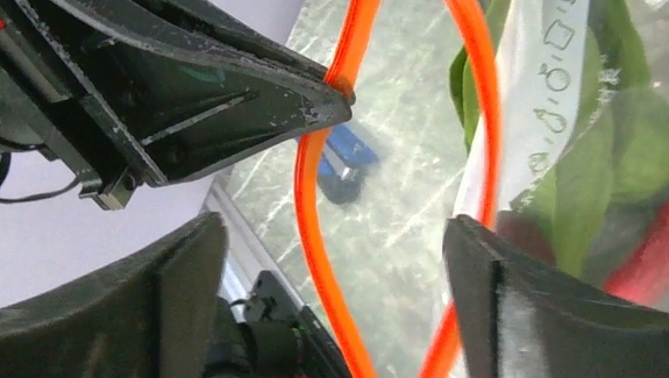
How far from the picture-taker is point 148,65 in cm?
18.2

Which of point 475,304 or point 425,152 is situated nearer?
point 475,304

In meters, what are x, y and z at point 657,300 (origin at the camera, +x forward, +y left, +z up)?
(0.302, -0.197, -0.068)

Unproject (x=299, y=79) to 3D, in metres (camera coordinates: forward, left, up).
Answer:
(0.184, 0.013, 0.040)

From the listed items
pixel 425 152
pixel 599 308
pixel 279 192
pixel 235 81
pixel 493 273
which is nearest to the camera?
pixel 599 308

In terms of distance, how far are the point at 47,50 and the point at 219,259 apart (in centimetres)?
9.0

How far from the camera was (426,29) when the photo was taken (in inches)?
18.70

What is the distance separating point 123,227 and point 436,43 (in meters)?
0.492

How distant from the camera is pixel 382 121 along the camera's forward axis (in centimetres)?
50.6

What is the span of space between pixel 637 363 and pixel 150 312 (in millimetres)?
80

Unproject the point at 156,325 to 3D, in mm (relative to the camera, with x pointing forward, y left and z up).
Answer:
(99, 34, -26)

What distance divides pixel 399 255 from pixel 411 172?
0.252 ft

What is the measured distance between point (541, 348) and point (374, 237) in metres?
0.421

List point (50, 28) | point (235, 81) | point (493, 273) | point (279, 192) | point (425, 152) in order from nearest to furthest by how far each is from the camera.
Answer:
point (493, 273), point (50, 28), point (235, 81), point (425, 152), point (279, 192)

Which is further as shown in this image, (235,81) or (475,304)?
(235,81)

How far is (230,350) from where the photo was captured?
0.455 meters

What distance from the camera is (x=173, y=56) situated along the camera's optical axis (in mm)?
170

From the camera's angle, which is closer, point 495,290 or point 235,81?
point 495,290

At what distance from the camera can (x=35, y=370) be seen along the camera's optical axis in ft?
0.206

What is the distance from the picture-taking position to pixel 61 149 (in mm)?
185

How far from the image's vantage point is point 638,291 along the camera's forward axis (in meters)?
0.268

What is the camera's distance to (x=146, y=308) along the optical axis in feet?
0.308
